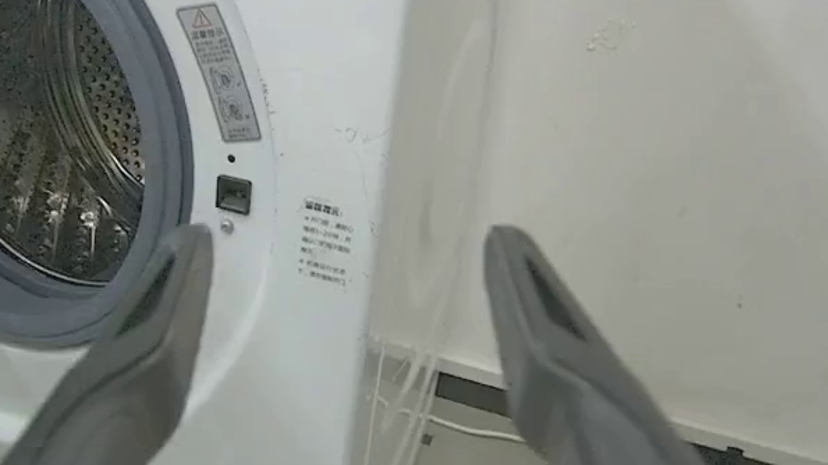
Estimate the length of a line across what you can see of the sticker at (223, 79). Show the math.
Physical size ≈ 8.0 cm
Edges: (197, 5), (245, 140)
Size in pixels = √((245 - 197)² + (140 - 5)²) = 143 px
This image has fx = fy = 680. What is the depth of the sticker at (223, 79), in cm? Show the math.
Depth = focal length · physical size / size in pixels = 680 · 8.0 / 143 = 38.0 cm
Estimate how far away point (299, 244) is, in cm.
38.6
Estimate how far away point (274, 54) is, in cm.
35.6
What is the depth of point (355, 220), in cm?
36.9
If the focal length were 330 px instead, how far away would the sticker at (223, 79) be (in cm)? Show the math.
Depth = focal length · physical size / size in pixels = 330 · 8.0 / 143 = 18.5 cm
